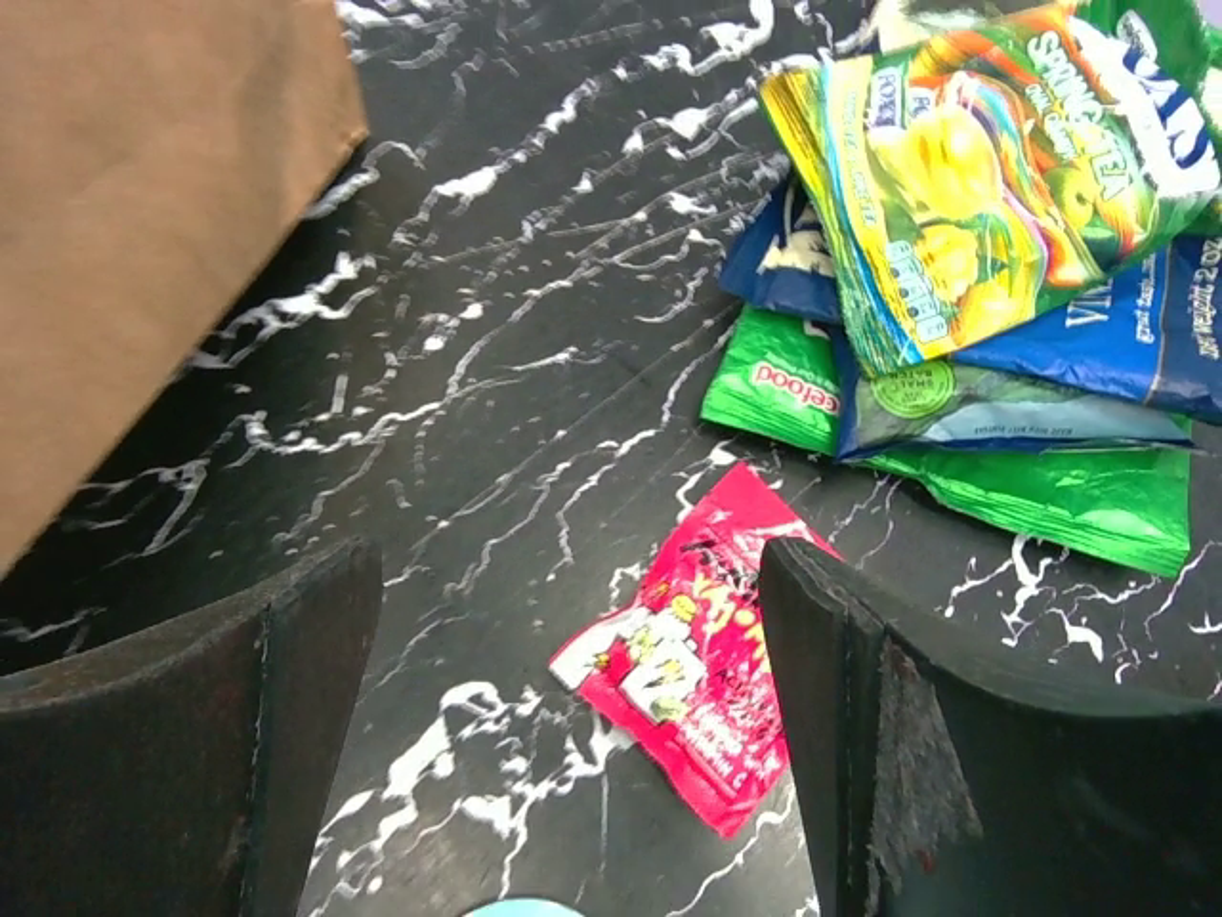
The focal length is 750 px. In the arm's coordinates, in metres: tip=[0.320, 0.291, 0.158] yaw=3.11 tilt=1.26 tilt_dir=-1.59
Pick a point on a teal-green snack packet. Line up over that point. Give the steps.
Teal-green snack packet: pixel (1114, 507)
Spot straight below the gripper: (590, 648)
Offset right in the image ≈ 0.199 m
Offset up in the image ≈ 0.048 m
Image right, in the arm's axes = (cos(yaw), sin(yaw)) = (cos(3.11), sin(3.11)) = (-1.000, 0.032)
Image up, in the arm's axes = (-sin(yaw), cos(yaw)) = (-0.032, -1.000)
Move = offset right * image right + offset up * image up = 0.199 * (-1.000, 0.032) + 0.048 * (-0.032, -1.000) = (-0.201, -0.042) m
New position = tip + move = (0.320, 0.291) + (-0.201, -0.042) = (0.119, 0.249) m
Length of the move = sqrt((-0.201)^2 + (-0.042)^2) = 0.205 m
Already lined up (within 0.02 m)? 0.205 >= 0.02, so no
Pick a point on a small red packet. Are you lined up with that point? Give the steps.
Small red packet: pixel (673, 667)
Spot straight below the gripper: (590, 648)
Offset right in the image ≈ 0.029 m
Offset up in the image ≈ -0.008 m
Image right, in the arm's axes = (cos(yaw), sin(yaw)) = (cos(3.11), sin(3.11)) = (-1.000, 0.032)
Image up, in the arm's axes = (-sin(yaw), cos(yaw)) = (-0.032, -1.000)
Move = offset right * image right + offset up * image up = 0.029 * (-1.000, 0.032) + (-0.008) * (-0.032, -1.000) = (-0.029, 0.009) m
New position = tip + move = (0.320, 0.291) + (-0.029, 0.009) = (0.291, 0.300) m
Length of the move = sqrt((-0.029)^2 + 0.009^2) = 0.030 m
Lined up (within 0.02 m)? 0.030 >= 0.02, so no
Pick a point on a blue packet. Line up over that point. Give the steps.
Blue packet: pixel (940, 402)
Spot straight below the gripper: (590, 648)
Offset right in the image ≈ 0.130 m
Offset up in the image ≈ 0.084 m
Image right, in the arm's axes = (cos(yaw), sin(yaw)) = (cos(3.11), sin(3.11)) = (-1.000, 0.032)
Image up, in the arm's axes = (-sin(yaw), cos(yaw)) = (-0.032, -1.000)
Move = offset right * image right + offset up * image up = 0.130 * (-1.000, 0.032) + 0.084 * (-0.032, -1.000) = (-0.133, -0.080) m
New position = tip + move = (0.320, 0.291) + (-0.133, -0.080) = (0.187, 0.211) m
Length of the move = sqrt((-0.133)^2 + (-0.080)^2) = 0.155 m
Already lined up (within 0.02 m)? 0.155 >= 0.02, so no
